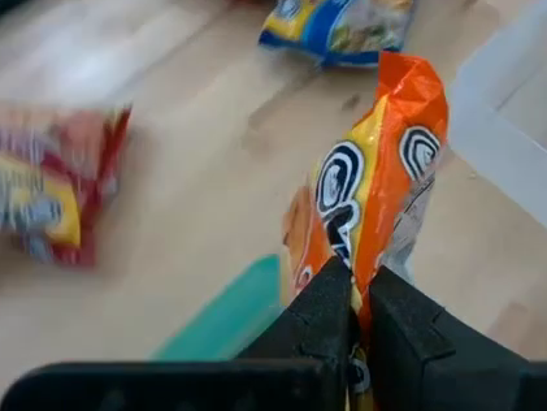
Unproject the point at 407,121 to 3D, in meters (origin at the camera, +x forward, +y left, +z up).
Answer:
(0.097, -0.032, 0.020)

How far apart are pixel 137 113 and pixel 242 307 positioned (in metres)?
0.17

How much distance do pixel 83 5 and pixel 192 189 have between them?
0.680 ft

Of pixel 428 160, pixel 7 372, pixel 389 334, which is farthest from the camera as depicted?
pixel 7 372

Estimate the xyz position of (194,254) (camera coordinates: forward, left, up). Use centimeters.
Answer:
(28.5, 5.2, -3.2)

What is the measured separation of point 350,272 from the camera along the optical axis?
0.09 meters

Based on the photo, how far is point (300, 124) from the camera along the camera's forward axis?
0.31m

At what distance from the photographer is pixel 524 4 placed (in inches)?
13.27

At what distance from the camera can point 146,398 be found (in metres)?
0.04

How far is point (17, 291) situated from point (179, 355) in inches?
4.60

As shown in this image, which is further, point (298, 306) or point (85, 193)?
point (85, 193)

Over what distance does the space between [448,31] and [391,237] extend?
30.8 cm

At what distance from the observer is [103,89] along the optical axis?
342 mm

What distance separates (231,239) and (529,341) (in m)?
0.20

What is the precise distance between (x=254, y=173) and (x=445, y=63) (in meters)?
0.18

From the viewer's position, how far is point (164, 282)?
28.0 cm

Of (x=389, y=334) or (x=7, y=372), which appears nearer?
(x=389, y=334)

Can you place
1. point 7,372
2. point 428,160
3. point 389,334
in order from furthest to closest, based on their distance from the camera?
1. point 7,372
2. point 428,160
3. point 389,334

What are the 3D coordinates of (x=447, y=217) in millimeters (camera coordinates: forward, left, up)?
(276, -118, -8)

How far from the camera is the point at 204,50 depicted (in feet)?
1.14

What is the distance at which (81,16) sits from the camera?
0.37 m

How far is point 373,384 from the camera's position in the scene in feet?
0.28

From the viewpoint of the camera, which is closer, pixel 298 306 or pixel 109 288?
pixel 298 306
